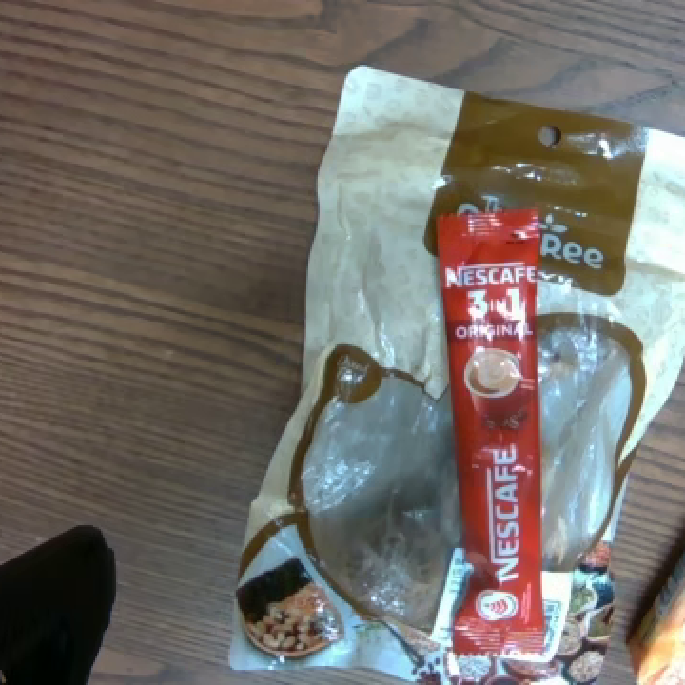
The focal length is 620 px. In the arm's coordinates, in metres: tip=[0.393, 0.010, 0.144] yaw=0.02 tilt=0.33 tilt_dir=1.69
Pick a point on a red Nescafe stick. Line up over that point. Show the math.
Red Nescafe stick: at (486, 240)
Spot straight below the gripper: (440, 395)
Gap right in the picture: about 0.014 m
Gap up in the picture: about 0.053 m
Picture right, in the arm's axes = (cos(yaw), sin(yaw)) = (cos(0.02), sin(0.02)) = (1.000, 0.020)
Picture up, in the arm's axes = (-sin(yaw), cos(yaw)) = (-0.020, 1.000)
Move = gap right * picture right + gap up * picture up = 0.014 * (1.000, 0.020) + 0.053 * (-0.020, 1.000) = (0.013, 0.053) m
New position = tip + move = (0.393, 0.010) + (0.013, 0.053) = (0.406, 0.063) m
Distance to move = sqrt(0.013^2 + 0.053^2) = 0.055 m
Lined up to begin with (within 0.02 m)? 0.055 >= 0.02, so no
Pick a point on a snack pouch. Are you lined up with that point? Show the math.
Snack pouch: at (354, 569)
Spot straight below the gripper: (440, 395)
Gap right in the picture: about -0.031 m
Gap up in the picture: about -0.067 m
Picture right, in the arm's axes = (cos(yaw), sin(yaw)) = (cos(0.02), sin(0.02)) = (1.000, 0.020)
Picture up, in the arm's axes = (-sin(yaw), cos(yaw)) = (-0.020, 1.000)
Move = gap right * picture right + gap up * picture up = -0.031 * (1.000, 0.020) + (-0.067) * (-0.020, 1.000) = (-0.030, -0.068) m
New position = tip + move = (0.393, 0.010) + (-0.030, -0.068) = (0.363, -0.058) m
Distance to move = sqrt((-0.030)^2 + (-0.068)^2) = 0.074 m
Lined up (within 0.02 m)? 0.074 >= 0.02, so no
